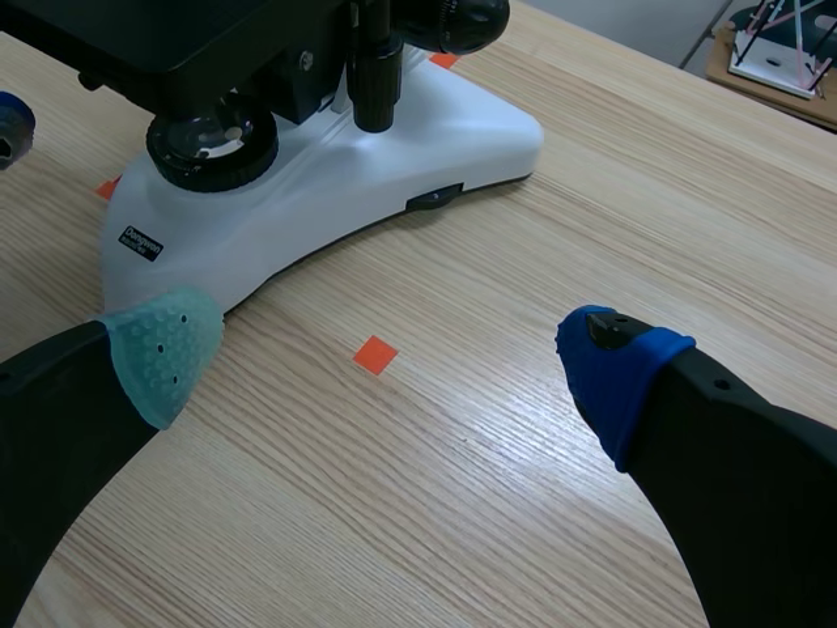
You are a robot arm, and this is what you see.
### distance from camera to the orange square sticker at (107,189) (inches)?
13.6 inches

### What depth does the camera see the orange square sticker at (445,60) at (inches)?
17.1 inches

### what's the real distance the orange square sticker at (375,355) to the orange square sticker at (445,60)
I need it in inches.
10.9 inches

